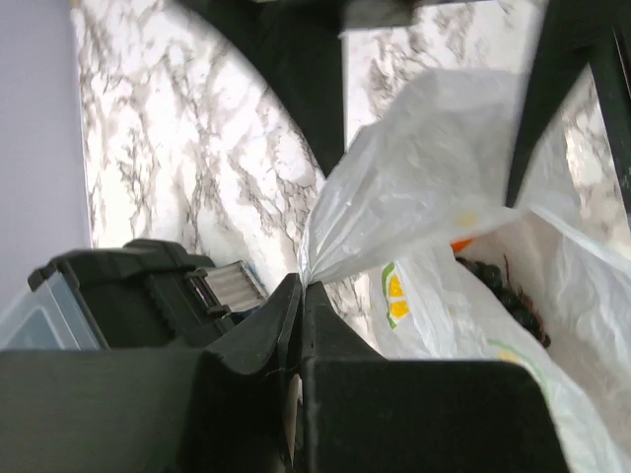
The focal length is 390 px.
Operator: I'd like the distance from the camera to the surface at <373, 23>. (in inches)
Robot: Close to 7.2 inches.
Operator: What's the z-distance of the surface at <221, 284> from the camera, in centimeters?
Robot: About 45.3 centimeters from the camera.
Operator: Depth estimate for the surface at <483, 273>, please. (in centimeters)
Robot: Roughly 37.7 centimeters from the viewpoint.
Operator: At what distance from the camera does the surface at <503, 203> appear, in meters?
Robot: Its depth is about 0.185 meters.
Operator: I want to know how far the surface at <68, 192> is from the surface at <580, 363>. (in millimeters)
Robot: Somewhere around 727 millimeters.
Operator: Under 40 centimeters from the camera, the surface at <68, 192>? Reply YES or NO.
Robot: NO
